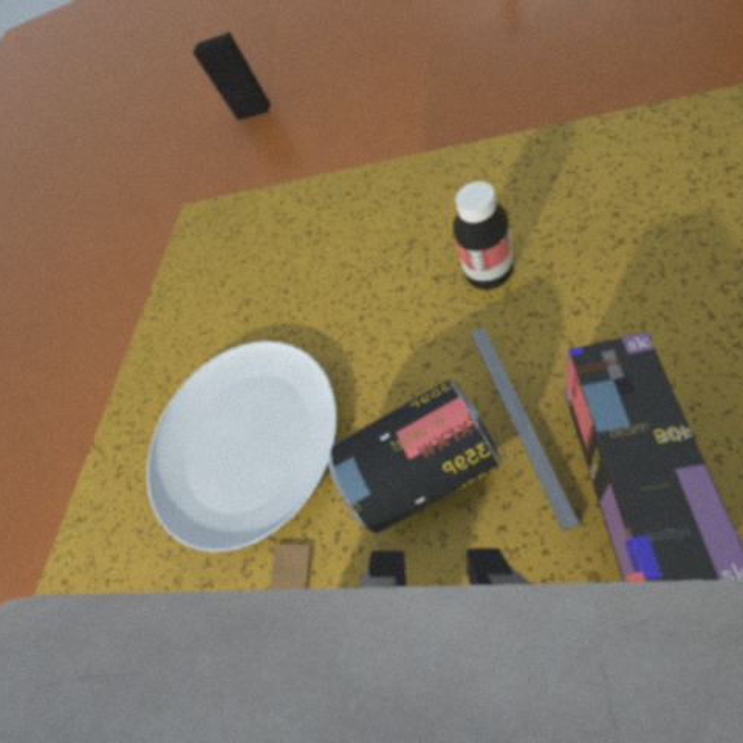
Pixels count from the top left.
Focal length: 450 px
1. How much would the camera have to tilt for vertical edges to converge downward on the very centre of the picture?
33°
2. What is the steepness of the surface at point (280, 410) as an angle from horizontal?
0°
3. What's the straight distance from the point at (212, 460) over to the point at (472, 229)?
32.1 cm
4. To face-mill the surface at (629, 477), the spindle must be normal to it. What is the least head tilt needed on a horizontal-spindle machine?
90°
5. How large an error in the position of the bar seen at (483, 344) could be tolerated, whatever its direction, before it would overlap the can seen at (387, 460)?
2.1 cm
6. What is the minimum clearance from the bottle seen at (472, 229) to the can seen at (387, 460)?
11.5 cm
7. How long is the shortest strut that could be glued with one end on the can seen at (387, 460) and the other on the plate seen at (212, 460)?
2.1 cm
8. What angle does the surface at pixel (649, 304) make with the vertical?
90°
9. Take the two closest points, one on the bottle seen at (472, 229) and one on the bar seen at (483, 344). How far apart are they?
4.6 cm
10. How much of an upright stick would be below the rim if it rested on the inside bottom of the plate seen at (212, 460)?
1.3 cm
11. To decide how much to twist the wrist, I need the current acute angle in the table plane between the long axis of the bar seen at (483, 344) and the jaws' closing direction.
75°
